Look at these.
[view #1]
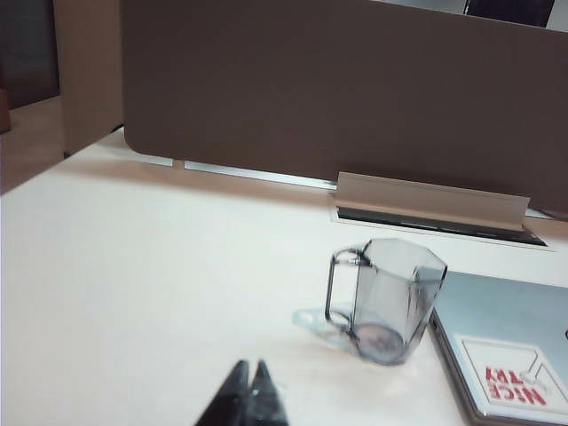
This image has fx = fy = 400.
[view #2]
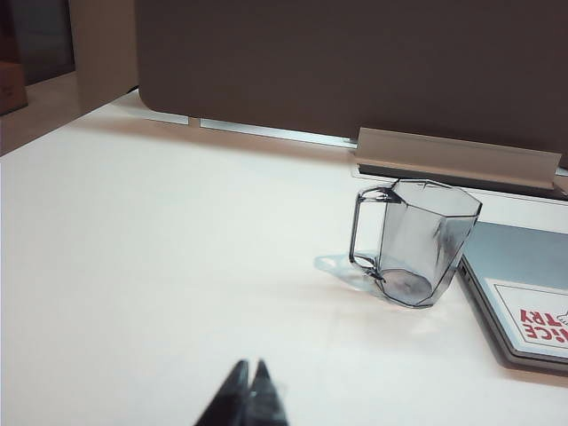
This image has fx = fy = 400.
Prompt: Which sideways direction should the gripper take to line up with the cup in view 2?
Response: right

